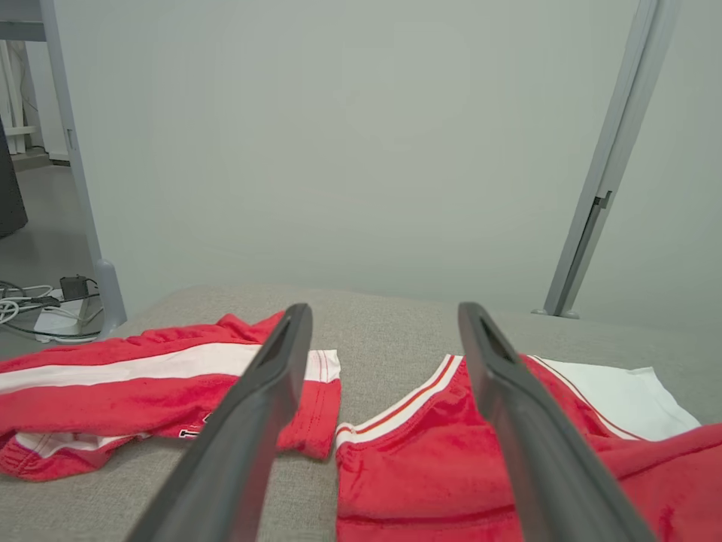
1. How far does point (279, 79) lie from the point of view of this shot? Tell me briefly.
The range from the camera to point (279, 79) is 0.646 metres.
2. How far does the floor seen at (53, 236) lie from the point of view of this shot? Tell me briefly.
The range from the camera to the floor seen at (53, 236) is 1.581 metres.
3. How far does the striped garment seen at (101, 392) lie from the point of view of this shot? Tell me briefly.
The range from the camera to the striped garment seen at (101, 392) is 0.262 metres.
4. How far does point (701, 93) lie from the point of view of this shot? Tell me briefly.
The range from the camera to point (701, 93) is 0.574 metres.
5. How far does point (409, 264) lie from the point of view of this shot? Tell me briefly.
The range from the camera to point (409, 264) is 0.751 metres.
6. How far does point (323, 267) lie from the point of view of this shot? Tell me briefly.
The range from the camera to point (323, 267) is 0.773 metres.
